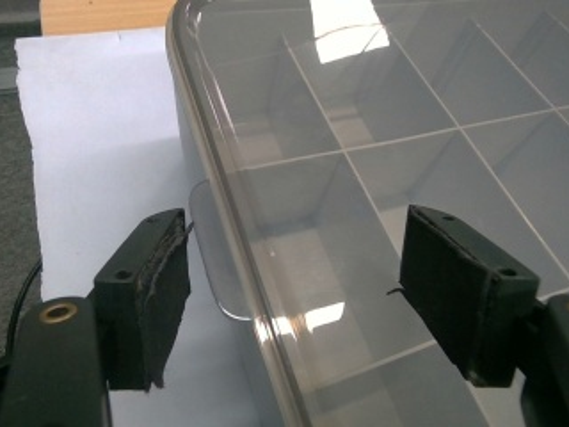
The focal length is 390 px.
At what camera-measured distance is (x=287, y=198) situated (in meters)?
0.155

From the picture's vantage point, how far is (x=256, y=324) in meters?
0.096

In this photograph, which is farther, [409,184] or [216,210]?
[409,184]

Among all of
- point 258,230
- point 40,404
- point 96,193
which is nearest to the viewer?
point 40,404

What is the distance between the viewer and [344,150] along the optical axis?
167 mm

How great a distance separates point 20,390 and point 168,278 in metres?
0.037

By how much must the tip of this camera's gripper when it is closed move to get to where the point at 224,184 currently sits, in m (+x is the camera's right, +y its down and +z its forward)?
(-0.020, -0.011, 0.002)

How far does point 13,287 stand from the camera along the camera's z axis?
74.4cm

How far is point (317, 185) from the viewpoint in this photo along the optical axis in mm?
159

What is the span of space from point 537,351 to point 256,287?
0.198 feet

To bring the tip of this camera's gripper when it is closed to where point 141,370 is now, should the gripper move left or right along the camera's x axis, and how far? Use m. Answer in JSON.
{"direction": "left", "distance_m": 0.028}

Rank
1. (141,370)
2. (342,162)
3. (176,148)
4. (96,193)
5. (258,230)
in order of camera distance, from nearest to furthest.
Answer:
(141,370), (258,230), (342,162), (96,193), (176,148)

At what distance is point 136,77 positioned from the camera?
0.788ft

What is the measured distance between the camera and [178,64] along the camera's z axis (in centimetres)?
13.7

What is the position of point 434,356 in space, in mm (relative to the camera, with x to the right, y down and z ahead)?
(49, 47, 130)

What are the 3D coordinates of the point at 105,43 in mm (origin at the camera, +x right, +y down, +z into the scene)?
(-120, -114, 250)

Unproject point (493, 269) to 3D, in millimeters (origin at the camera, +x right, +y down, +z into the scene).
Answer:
(37, 10, 70)

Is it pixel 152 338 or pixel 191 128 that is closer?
pixel 152 338

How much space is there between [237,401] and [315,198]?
90 millimetres

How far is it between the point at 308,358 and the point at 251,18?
152 mm

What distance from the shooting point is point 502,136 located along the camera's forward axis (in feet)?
0.634

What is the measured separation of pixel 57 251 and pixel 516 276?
0.182 metres

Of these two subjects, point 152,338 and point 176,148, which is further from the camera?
point 176,148

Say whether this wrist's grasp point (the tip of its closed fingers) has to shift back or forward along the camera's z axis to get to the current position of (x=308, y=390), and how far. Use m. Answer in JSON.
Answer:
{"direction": "back", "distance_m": 0.022}

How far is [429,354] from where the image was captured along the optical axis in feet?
0.432

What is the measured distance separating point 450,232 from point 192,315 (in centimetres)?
12.5

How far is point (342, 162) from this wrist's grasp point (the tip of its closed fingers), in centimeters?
6.1
